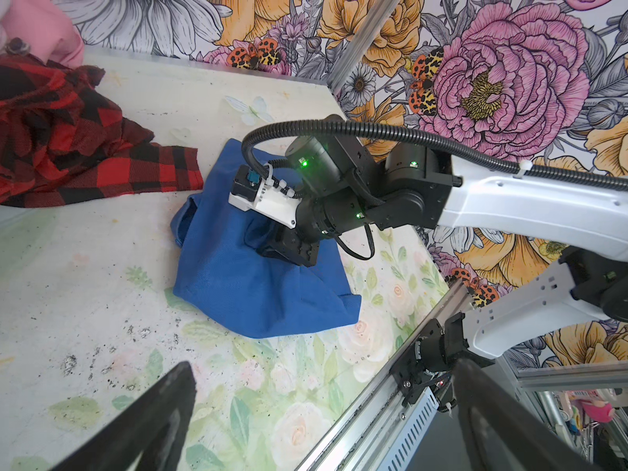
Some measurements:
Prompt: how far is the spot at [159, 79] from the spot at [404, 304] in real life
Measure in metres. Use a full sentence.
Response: The distance of the spot at [404, 304] from the spot at [159, 79] is about 0.676 meters.

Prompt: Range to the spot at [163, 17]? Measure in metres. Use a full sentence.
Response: In this image, the depth of the spot at [163, 17] is roughly 0.515 meters.

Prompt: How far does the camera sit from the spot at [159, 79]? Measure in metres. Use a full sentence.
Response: The spot at [159, 79] appears at a camera distance of 0.523 meters.

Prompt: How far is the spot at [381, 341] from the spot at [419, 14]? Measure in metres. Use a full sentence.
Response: Going straight from the spot at [381, 341] to the spot at [419, 14] covers 0.780 meters.

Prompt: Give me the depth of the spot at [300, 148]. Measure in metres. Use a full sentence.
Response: The depth of the spot at [300, 148] is 0.264 meters.

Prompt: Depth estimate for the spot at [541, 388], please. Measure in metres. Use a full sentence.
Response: The distance from the camera to the spot at [541, 388] is 0.679 meters.

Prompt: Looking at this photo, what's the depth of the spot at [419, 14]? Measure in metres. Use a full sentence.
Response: Seen from the camera, the spot at [419, 14] lies at a depth of 0.677 meters.

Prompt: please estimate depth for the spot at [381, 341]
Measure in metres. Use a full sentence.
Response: Looking through the camera, the spot at [381, 341] is about 0.532 meters away.

